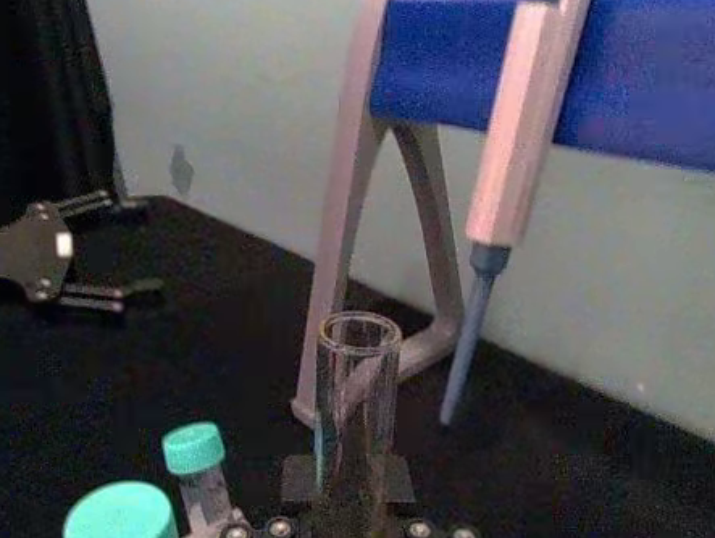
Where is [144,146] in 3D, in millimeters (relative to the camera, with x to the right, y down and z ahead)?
(-312, -180, 913)

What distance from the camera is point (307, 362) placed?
0.423 metres

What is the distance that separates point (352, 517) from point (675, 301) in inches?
13.28

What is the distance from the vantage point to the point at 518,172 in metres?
0.278

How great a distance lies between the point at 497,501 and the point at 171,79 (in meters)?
0.646

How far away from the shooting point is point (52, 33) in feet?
2.910

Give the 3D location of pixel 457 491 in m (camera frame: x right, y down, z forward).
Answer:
(0.058, 0.131, 0.376)

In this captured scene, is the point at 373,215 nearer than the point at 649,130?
No

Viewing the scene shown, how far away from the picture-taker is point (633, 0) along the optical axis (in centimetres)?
26.3

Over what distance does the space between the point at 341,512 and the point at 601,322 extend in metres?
0.357

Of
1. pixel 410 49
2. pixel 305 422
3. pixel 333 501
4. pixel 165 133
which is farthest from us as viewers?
pixel 165 133

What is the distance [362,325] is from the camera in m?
0.137

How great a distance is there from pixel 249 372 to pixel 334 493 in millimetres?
367

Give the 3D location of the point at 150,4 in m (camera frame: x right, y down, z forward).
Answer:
(-0.256, -0.328, 0.769)

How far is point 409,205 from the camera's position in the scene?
55.6 cm

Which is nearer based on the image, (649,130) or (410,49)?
(649,130)

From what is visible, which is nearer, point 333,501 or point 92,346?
point 333,501

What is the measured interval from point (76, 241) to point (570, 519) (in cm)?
63.0

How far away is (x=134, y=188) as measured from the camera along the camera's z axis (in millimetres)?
988

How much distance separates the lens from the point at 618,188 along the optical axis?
0.412 meters

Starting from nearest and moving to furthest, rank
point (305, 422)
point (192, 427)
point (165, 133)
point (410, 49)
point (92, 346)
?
point (192, 427) → point (410, 49) → point (305, 422) → point (92, 346) → point (165, 133)

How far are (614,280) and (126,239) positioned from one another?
0.550 meters

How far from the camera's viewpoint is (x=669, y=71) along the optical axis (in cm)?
25.4
